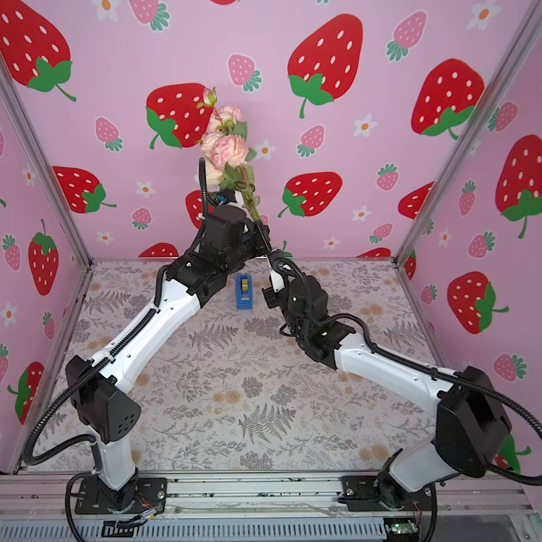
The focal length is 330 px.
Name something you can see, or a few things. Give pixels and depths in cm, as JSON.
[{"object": "aluminium base rail frame", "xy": [13, 507], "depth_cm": 73.8}, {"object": "blue tape dispenser", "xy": [245, 283], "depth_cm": 108.5}]
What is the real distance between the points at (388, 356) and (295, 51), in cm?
71.5
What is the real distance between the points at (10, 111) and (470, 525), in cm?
144.8
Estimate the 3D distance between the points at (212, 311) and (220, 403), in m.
0.31
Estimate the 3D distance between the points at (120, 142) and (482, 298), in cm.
106.8
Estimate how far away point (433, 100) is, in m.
0.87
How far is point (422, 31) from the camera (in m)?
0.74
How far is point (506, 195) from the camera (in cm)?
79.3
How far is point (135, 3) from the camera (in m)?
0.71
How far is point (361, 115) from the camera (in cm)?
88.5
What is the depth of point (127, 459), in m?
0.63
